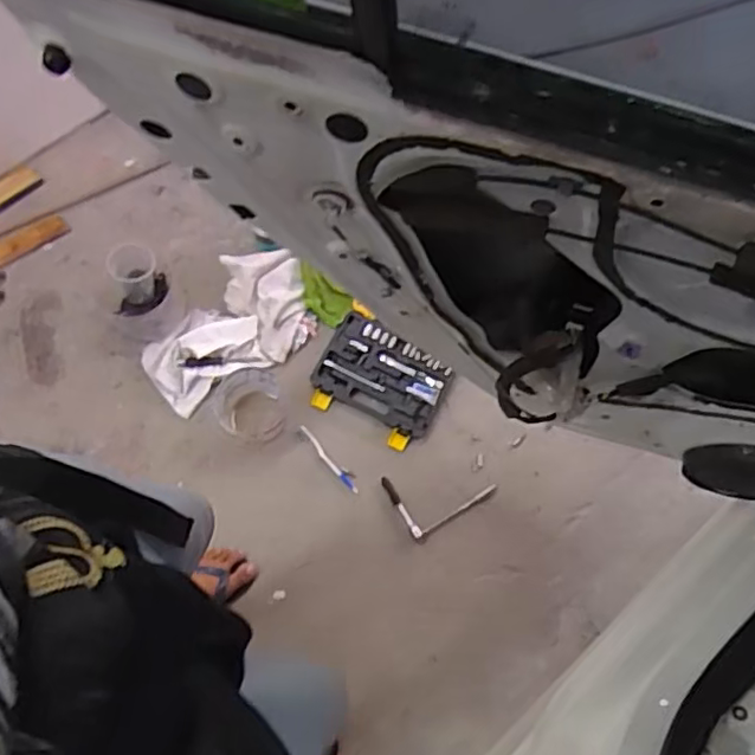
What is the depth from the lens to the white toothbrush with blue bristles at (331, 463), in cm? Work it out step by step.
Edges: (299, 426), (358, 491)
True size across the view ~ 18.3 cm
Apparent size = sqrt((358 - 299)**2 + (491 - 426)**2) = 88 px
Focal length ~ 710 px
Depth = focal length * true size / apparent size = 710 * 18.3 / 88 = 147.6 cm
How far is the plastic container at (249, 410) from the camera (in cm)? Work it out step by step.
Edges: (249, 369), (249, 442)
True size across the view ~ 15.2 cm
Apparent size = 442 - 369 = 73 px
Depth = focal length * true size / apparent size = 710 * 15.2 / 73 = 147.8 cm
